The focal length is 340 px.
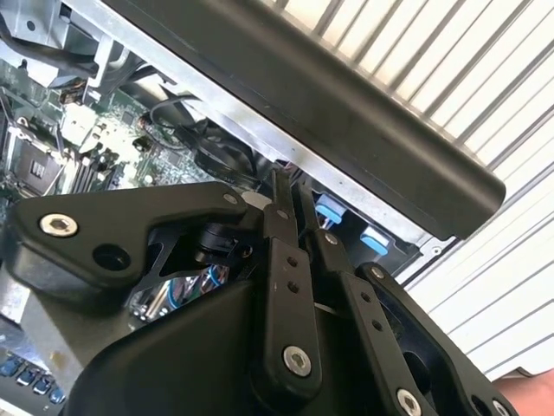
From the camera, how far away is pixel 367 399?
0.227 feet

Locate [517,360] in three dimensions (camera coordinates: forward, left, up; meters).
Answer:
(0.400, -0.285, -0.182)

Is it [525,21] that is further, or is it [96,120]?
[96,120]

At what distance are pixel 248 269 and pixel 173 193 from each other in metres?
0.032

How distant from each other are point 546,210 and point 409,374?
0.326 metres

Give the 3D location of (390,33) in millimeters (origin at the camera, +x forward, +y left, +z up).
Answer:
(268, -91, 136)

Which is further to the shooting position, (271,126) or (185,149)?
(185,149)

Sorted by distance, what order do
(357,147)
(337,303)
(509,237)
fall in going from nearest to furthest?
(337,303)
(357,147)
(509,237)

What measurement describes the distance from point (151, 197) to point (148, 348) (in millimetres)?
44

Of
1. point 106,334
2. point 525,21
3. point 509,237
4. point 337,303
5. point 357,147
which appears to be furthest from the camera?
point 509,237

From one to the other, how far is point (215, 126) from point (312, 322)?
0.276 metres

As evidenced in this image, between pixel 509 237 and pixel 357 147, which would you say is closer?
pixel 357 147

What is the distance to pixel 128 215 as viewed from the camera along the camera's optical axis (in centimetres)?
8.3

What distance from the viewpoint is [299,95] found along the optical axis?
15.3 centimetres

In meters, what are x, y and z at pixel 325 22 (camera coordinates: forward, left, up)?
(0.272, -0.039, 0.147)

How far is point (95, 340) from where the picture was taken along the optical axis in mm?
65

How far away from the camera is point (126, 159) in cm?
36.3

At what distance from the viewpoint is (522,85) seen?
0.271 m

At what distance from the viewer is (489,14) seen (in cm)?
25.1

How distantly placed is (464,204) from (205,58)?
0.452ft

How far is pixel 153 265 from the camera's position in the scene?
0.094 metres

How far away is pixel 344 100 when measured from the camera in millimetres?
152
